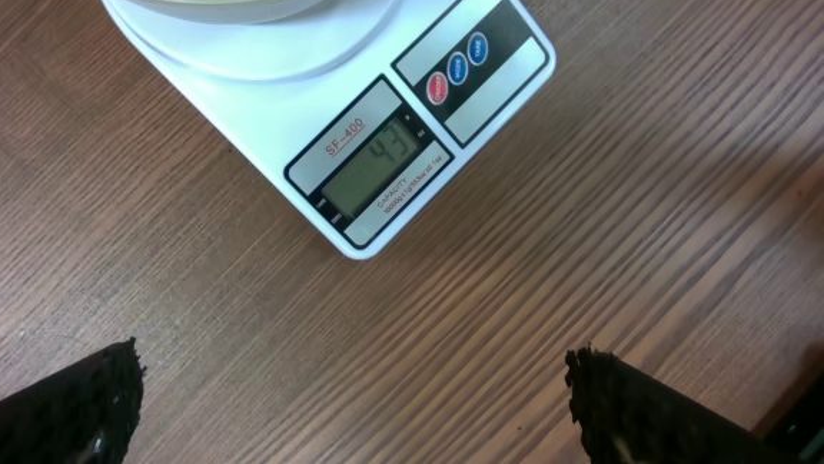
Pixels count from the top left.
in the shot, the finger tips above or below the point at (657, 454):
Above
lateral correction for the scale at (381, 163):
Right by 0.3 in
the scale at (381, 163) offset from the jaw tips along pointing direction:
5.6 in
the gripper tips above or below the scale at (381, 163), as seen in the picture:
Below
